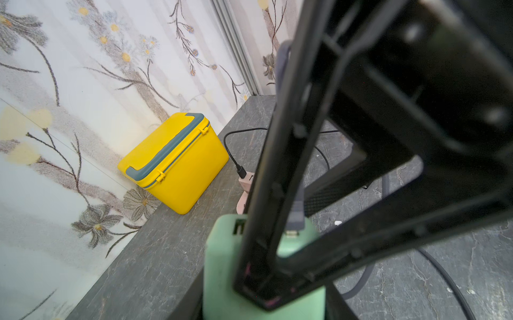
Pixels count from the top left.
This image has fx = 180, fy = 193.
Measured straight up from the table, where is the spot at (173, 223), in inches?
Approx. 0.0 in.
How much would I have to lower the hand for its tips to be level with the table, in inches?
Approx. 9.1 in.
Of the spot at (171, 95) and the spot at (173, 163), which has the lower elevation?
The spot at (173, 163).
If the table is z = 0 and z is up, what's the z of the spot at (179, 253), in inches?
Approx. 0.0 in.
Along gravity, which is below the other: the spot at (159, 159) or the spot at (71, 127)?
The spot at (159, 159).
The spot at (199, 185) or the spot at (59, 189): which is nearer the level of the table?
The spot at (199, 185).
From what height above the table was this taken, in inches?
Approx. 12.9 in.
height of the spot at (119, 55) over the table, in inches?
Approx. 12.8 in.
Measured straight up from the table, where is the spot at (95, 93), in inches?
Approx. 11.2 in.
